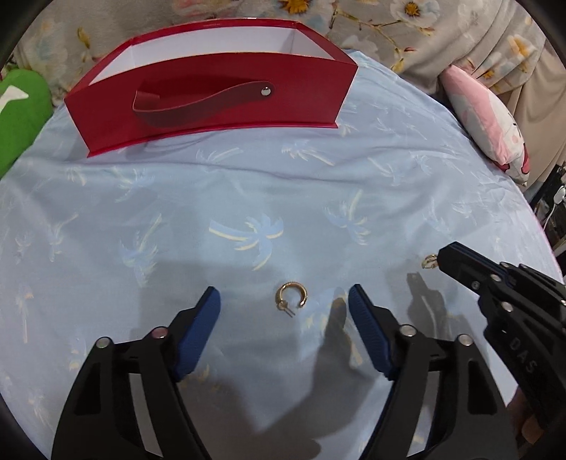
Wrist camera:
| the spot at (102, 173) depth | 16.1 cm |
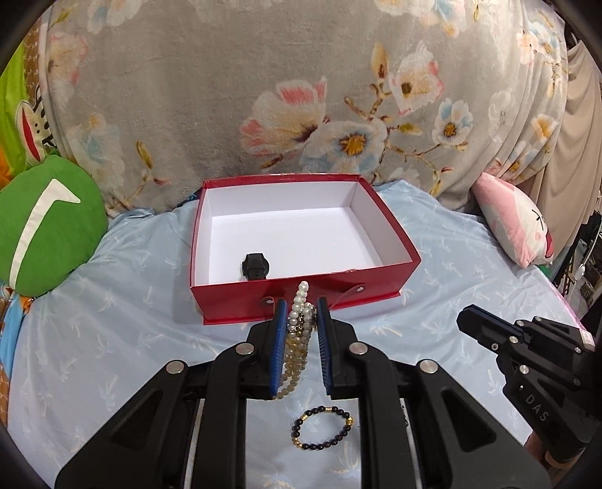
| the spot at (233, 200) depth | 44.6 cm |
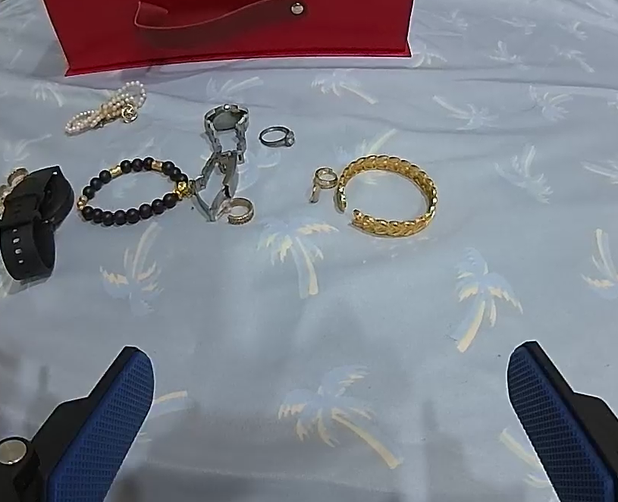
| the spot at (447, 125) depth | 31.5 cm |
